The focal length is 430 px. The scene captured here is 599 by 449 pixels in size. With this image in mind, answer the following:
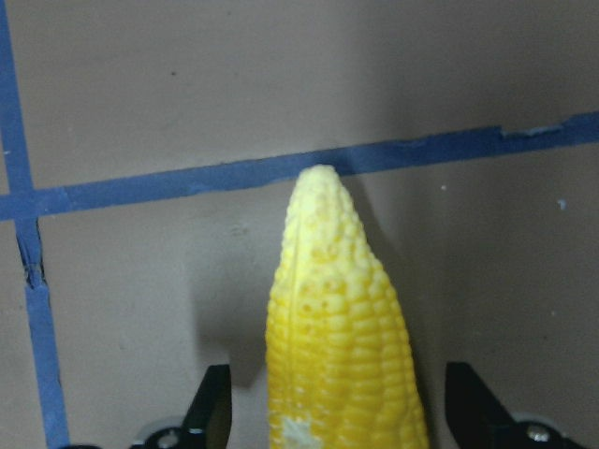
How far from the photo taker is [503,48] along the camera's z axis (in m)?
0.146

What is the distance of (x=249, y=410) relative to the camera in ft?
0.526

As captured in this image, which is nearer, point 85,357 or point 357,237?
point 357,237

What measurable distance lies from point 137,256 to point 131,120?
0.051 m

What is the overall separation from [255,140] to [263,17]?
0.043 meters

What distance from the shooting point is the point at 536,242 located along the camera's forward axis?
14.8 centimetres

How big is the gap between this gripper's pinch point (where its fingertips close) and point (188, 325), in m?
0.058

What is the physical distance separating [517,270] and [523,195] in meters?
0.026

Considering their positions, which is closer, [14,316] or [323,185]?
[323,185]

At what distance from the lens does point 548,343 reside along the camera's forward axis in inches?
5.86

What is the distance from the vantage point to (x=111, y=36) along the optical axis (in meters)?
0.158

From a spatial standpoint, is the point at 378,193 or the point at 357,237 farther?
the point at 378,193

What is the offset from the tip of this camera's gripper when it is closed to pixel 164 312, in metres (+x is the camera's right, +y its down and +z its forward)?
(-0.064, -0.025, 0.001)

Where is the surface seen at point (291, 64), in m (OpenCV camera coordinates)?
(-0.004, -0.056, 0.153)

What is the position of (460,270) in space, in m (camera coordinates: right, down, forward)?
(0.055, 0.016, 0.150)

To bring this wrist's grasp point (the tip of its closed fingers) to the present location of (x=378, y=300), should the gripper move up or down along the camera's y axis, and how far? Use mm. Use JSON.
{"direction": "up", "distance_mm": 37}

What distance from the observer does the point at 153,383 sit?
163 mm

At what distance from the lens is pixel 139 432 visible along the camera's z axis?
163 mm

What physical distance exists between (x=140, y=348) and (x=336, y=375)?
83mm

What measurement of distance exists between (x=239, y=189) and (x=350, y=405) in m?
0.081

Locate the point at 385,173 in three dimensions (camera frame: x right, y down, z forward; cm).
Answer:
(2.8, -1.8, 15.1)

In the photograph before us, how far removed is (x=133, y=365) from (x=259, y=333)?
5.0 centimetres

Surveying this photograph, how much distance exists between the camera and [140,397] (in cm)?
16.4

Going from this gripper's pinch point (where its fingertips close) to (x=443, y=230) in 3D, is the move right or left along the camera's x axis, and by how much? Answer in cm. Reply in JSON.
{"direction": "right", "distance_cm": 3.7}

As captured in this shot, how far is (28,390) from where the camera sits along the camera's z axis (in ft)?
0.552
